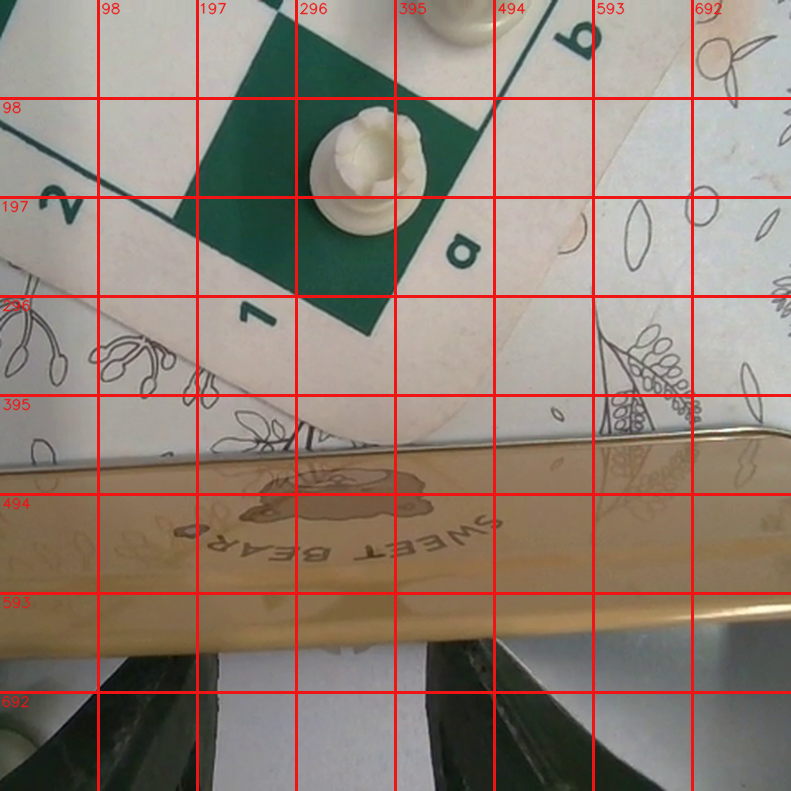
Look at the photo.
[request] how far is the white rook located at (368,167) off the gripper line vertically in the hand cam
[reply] 5.9 cm up
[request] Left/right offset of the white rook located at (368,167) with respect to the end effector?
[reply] 0.6 cm to the right
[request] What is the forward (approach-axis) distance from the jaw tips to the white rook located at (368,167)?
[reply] approx. 2.2 cm
